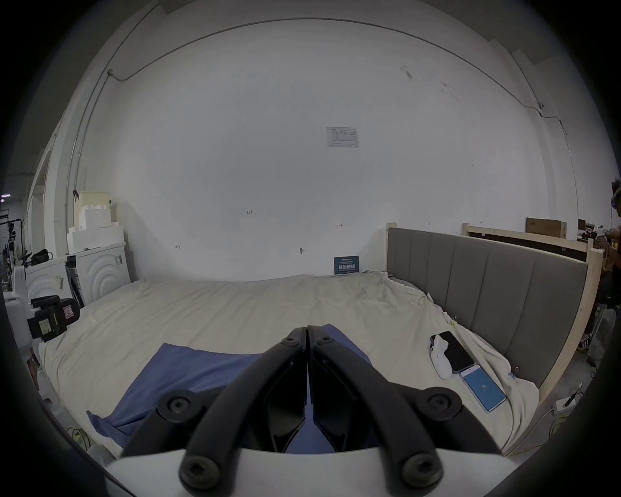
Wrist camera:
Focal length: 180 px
So how far away from us is the spot at (462, 339) in this picture?
Answer:
I'd say 14.9in.
Tell me how far into the scene the spot at (332, 141) sits, measured from the camera.
Answer:
44.4in or so.
How far from the camera would you say the spot at (342, 282) is?
Answer:
Its depth is about 40.3in.
What's the z-distance of the spot at (373, 308) from the camera?
Answer:
Looks like 26.9in.
What's the depth to the spot at (392, 130)?
Answer:
That's 44.0in.
please estimate depth for the spot at (401, 151)
Answer:
Around 45.1in.
Depth of the spot at (427, 197) from the viewer?
Answer:
It's 47.3in away.
Please estimate how far the spot at (427, 197) lies from the spot at (332, 141).
Answer:
That's roughly 32.5in.
